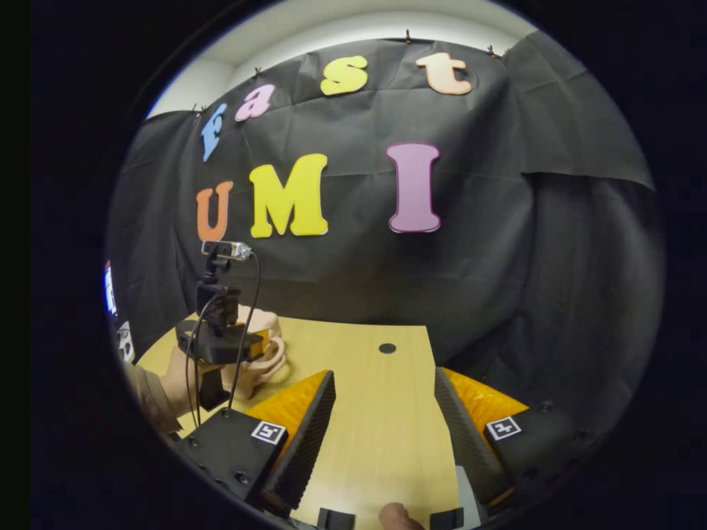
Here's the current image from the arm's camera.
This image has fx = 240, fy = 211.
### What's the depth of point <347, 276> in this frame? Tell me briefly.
Looking through the camera, point <347, 276> is about 81.4 centimetres away.

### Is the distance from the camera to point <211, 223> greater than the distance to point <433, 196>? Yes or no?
Yes.

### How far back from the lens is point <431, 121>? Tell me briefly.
The distance from the camera to point <431, 121> is 63.4 centimetres.

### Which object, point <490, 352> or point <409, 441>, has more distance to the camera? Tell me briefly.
For point <490, 352> versus point <409, 441>, the deeper object is point <490, 352>.

